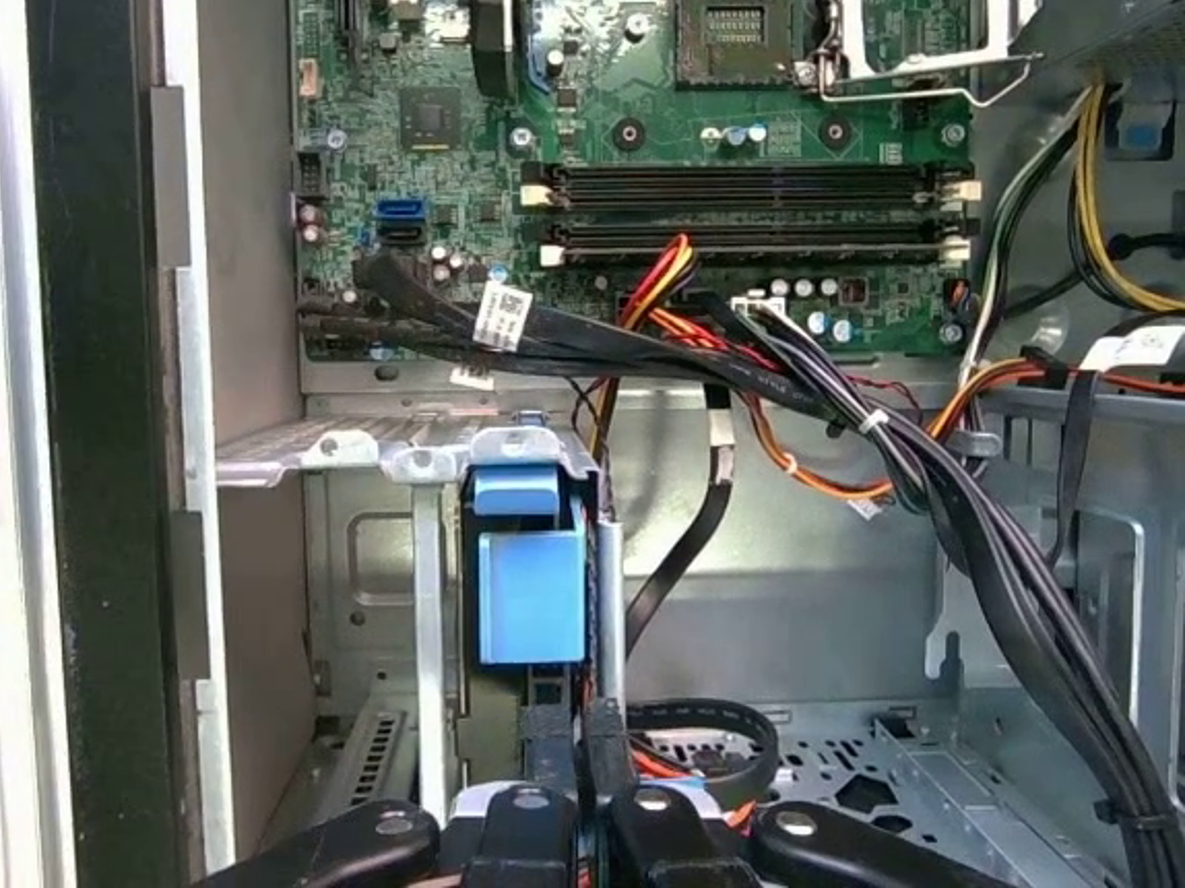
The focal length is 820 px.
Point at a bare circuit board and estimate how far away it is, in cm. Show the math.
Position in the image: (527, 122)
Edges: (296, 125), (969, 125)
Apparent size = 969 - 296 = 673 px
True size ≈ 24.3 cm
Depth = focal length * true size / apparent size = 820 * 24.3 / 673 = 29.6 cm
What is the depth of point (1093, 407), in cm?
22.8
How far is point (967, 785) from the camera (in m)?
0.283
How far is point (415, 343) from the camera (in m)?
0.244
